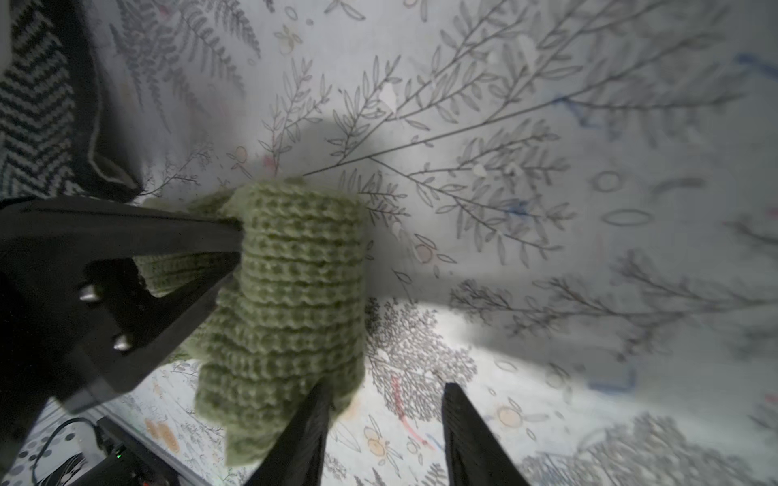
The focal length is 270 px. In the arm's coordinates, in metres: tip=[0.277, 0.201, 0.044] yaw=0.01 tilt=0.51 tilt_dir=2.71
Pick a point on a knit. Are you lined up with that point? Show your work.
Knit: at (282, 333)
Spot straight below the gripper: (420, 345)
Error right in the picture ≈ -0.035 m
Error up in the picture ≈ 0.020 m
Picture right, in the arm's axes = (cos(yaw), sin(yaw)) = (cos(0.01), sin(0.01)) = (1.000, 0.010)
Picture up, in the arm's axes = (-sin(yaw), cos(yaw)) = (-0.010, 1.000)
Move = error right × picture right + error up × picture up = -0.035 × (1.000, 0.010) + 0.020 × (-0.010, 1.000) = (-0.035, 0.020) m
Target = tip + move = (0.277, 0.201) + (-0.035, 0.020) = (0.242, 0.221) m
Distance to move = √((-0.035)² + 0.020²) = 0.040 m
Lined up (within 0.02 m)? 0.040 ≥ 0.02, so no
